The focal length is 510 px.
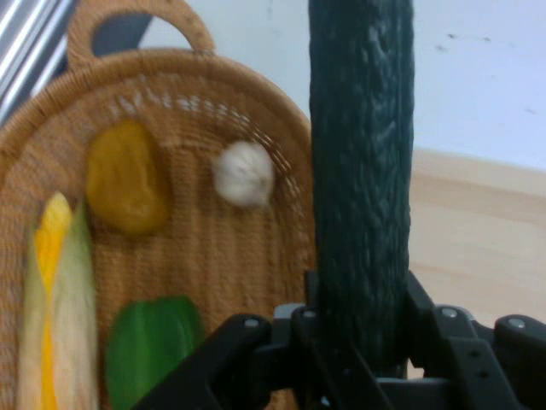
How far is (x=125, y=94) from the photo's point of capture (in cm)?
41.1

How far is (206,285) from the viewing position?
15.55 inches

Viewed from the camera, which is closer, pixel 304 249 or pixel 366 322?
pixel 366 322

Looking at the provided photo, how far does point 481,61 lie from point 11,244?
15.60 inches

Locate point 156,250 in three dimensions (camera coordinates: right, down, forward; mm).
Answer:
(-92, 36, 406)

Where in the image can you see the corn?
[52, 298]

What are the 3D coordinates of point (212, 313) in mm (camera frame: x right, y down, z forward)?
(-46, 82, 389)

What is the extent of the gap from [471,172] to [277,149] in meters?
0.152

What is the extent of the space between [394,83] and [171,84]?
31.1 centimetres

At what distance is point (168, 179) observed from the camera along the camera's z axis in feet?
1.358

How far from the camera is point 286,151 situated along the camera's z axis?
397 mm

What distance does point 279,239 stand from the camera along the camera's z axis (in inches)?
15.76

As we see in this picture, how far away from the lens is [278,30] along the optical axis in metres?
0.458

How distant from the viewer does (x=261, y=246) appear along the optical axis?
1.312ft

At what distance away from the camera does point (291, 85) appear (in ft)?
1.446

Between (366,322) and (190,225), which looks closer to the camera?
(366,322)

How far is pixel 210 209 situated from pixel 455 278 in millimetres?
194
